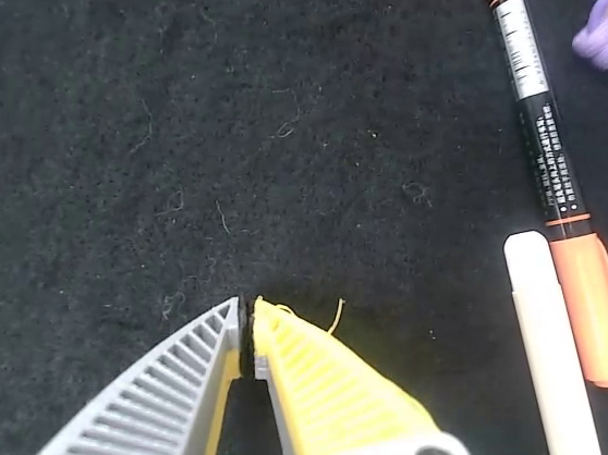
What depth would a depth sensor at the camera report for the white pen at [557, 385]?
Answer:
5.3 in
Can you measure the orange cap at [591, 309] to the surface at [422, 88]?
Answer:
3.2 in
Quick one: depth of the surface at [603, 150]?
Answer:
5.9 in
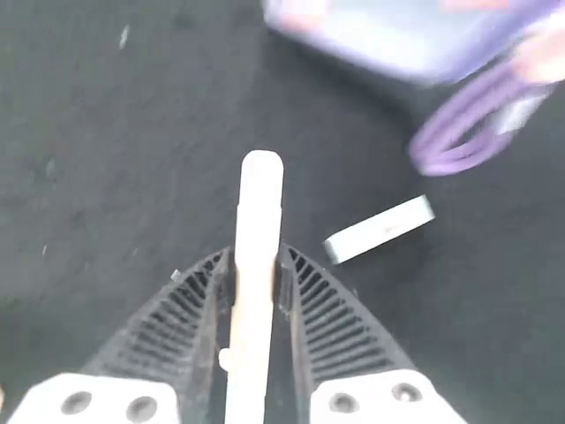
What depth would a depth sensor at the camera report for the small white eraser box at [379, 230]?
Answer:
9.2 in
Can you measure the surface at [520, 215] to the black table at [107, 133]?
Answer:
10.3 in
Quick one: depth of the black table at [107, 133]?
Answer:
9.2 in
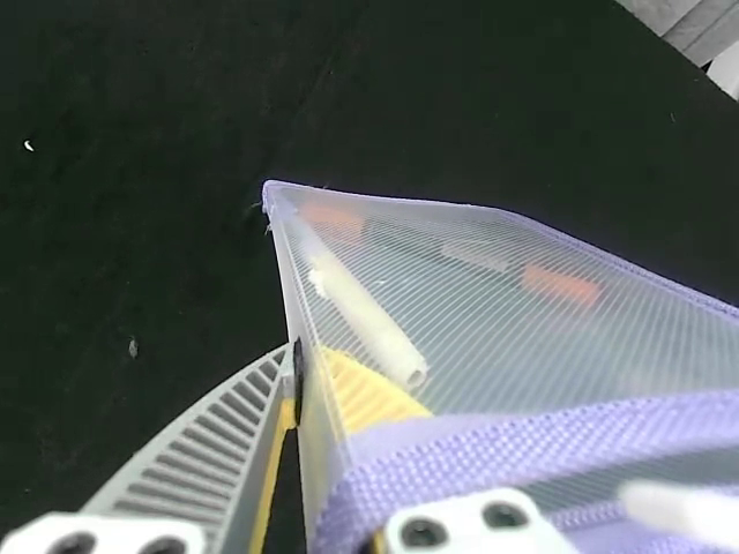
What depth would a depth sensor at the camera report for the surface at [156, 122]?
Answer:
9.9 in
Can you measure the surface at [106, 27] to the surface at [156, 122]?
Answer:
1.9 in
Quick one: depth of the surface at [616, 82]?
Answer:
12.1 in
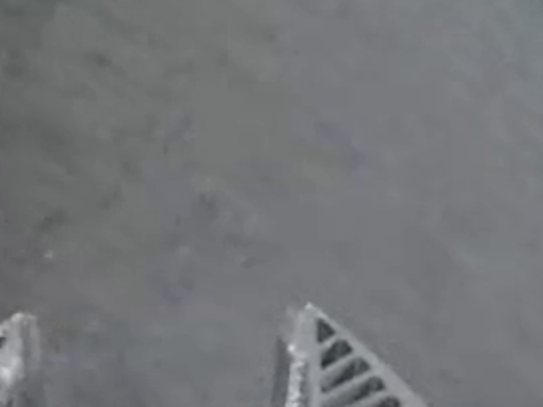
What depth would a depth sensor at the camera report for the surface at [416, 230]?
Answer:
7.4 in
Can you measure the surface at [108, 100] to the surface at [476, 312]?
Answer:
3.3 in
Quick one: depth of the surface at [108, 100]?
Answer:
6.9 in
